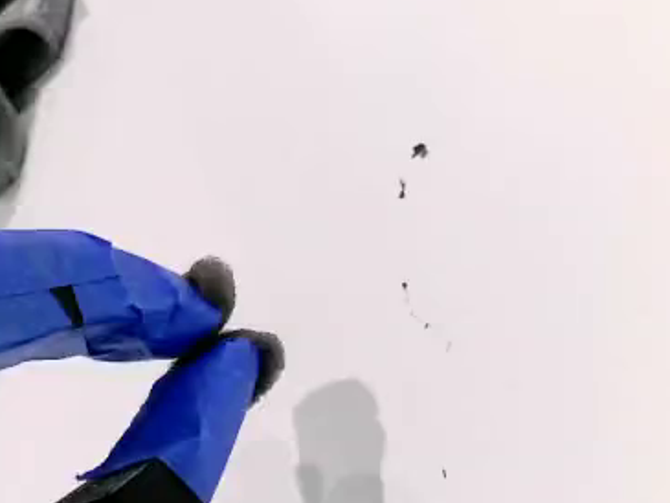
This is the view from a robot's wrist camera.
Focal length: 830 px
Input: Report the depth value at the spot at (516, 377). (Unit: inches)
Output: About 5.5 in from the camera.
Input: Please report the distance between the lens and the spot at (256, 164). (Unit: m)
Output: Maybe 0.208 m.
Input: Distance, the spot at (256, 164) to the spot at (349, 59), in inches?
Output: Just about 1.4 in.
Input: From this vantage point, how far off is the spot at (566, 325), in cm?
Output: 13.7 cm, roughly.
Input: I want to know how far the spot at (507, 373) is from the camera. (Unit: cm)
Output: Close to 14.1 cm.
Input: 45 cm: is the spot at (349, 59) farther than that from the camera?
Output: No
